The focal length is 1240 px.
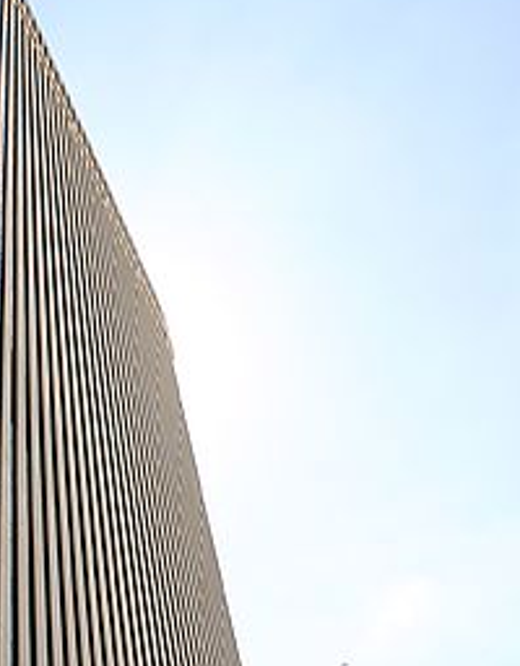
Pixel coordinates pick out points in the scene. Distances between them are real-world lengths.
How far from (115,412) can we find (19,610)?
25.2m

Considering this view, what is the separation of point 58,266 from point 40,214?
8.13 feet

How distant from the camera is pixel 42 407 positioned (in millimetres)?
45698

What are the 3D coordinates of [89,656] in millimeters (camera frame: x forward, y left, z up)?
(42548, 5922, -11249)

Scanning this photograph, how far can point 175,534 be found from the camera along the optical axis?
69.1m

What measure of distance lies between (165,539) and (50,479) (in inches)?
868

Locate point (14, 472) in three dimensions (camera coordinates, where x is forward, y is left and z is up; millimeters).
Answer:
(39830, 7923, -4496)

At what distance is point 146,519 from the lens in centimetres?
6136

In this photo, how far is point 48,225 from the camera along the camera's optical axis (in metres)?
58.1

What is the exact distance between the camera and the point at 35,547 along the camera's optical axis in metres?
39.7

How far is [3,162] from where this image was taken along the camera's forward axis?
2032 inches

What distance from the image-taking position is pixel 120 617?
1934 inches

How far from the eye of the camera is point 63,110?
2843 inches

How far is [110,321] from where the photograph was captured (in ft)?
223

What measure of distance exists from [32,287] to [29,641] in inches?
701

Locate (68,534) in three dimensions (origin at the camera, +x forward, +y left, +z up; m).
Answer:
(44.67, 6.93, -7.32)
